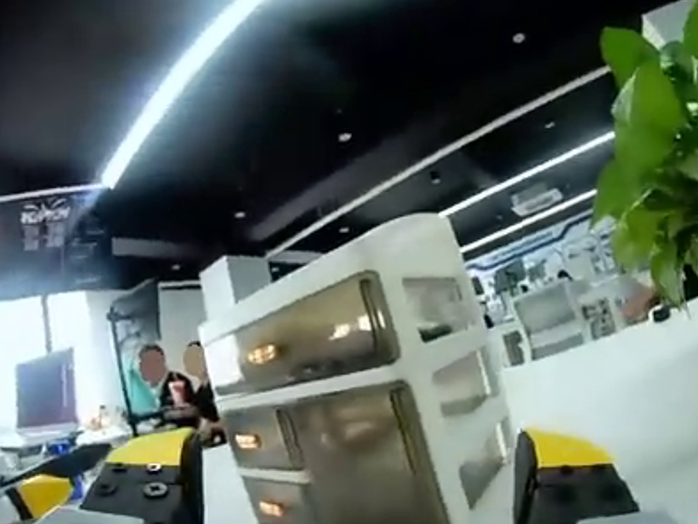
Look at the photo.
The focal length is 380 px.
more distant of pixel (137, 194) / pixel (169, 142): Pixel (137, 194).
distance from camera to pixel (205, 277): 474 cm.
farther from camera (pixel (187, 141) vs pixel (157, 107)): Pixel (187, 141).
farthest of pixel (77, 274) and pixel (155, 139): Pixel (155, 139).
straight-line distance pixel (169, 142) to pixel (157, 107): 66 cm.
pixel (205, 277) ↔ pixel (77, 274) distance: 402 cm.
